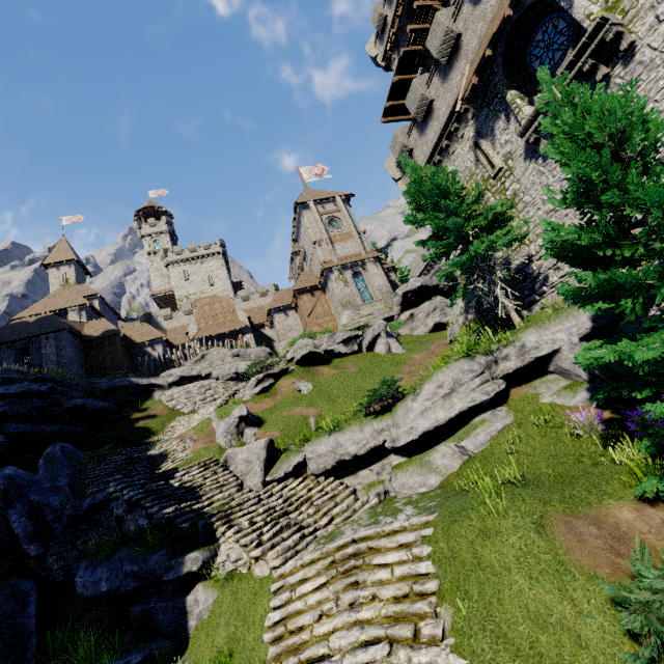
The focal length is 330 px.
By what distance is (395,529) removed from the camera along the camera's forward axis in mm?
7234

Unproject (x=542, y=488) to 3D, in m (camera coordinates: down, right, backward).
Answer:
(2.89, 3.89, -6.14)

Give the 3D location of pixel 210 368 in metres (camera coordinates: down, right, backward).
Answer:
(2.91, -9.63, -26.23)

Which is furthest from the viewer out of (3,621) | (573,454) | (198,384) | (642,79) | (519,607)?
(198,384)

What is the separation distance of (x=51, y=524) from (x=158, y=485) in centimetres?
413

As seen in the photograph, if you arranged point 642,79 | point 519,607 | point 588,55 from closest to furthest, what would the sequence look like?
point 519,607 → point 642,79 → point 588,55

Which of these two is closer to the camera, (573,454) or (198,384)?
(573,454)

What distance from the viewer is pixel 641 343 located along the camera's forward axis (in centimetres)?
440

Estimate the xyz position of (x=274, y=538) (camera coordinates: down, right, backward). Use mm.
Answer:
(5703, -1587, -9148)

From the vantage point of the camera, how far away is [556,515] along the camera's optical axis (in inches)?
209

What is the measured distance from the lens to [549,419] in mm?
8289

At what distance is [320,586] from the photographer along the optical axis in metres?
7.11

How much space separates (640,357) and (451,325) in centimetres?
1837

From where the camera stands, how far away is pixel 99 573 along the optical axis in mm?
9742

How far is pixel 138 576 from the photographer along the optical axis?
9125mm

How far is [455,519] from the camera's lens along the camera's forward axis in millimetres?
6168

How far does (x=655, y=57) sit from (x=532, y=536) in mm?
14284

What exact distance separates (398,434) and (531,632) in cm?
606

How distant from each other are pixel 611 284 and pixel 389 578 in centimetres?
638

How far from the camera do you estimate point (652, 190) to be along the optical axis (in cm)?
438

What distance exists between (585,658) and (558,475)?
324 cm

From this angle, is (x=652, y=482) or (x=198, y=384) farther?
(x=198, y=384)

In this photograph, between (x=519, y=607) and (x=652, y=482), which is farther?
(x=652, y=482)
